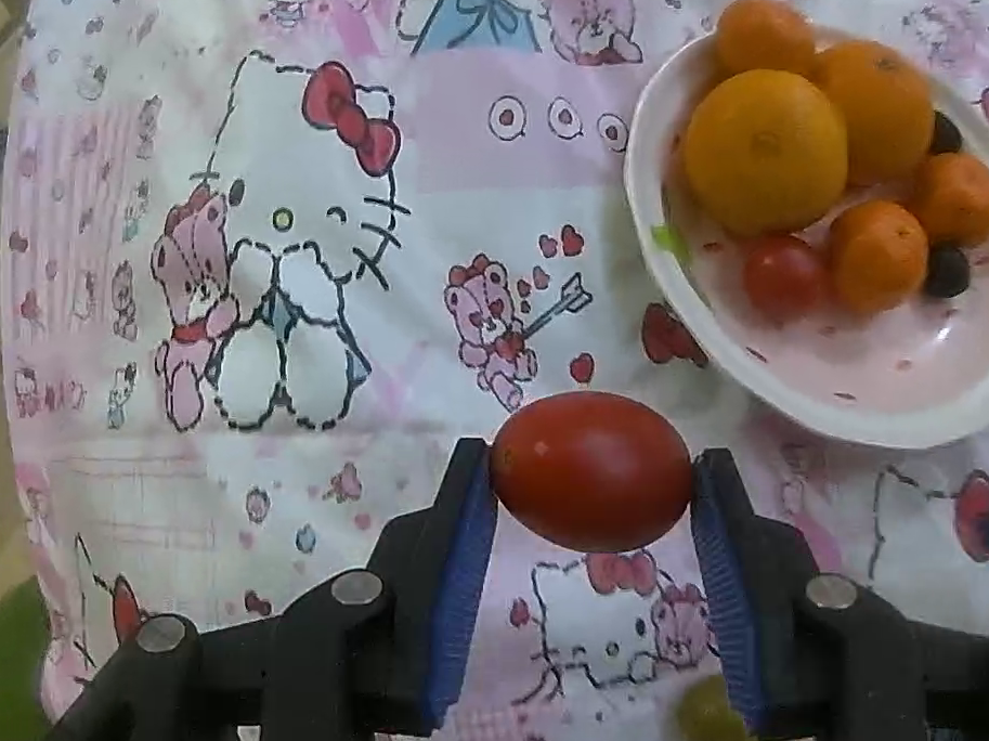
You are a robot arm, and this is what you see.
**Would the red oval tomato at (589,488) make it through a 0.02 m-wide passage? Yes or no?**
no

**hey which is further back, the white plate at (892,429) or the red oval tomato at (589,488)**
Probably the white plate.

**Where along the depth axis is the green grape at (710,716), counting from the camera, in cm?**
It's roughly 17.7 cm from the lens.

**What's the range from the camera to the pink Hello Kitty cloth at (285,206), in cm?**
That's 20.6 cm.

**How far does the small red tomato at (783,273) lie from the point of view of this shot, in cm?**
The small red tomato at (783,273) sits about 23.5 cm away.

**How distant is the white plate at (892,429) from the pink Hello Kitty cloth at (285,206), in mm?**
222 mm or so.

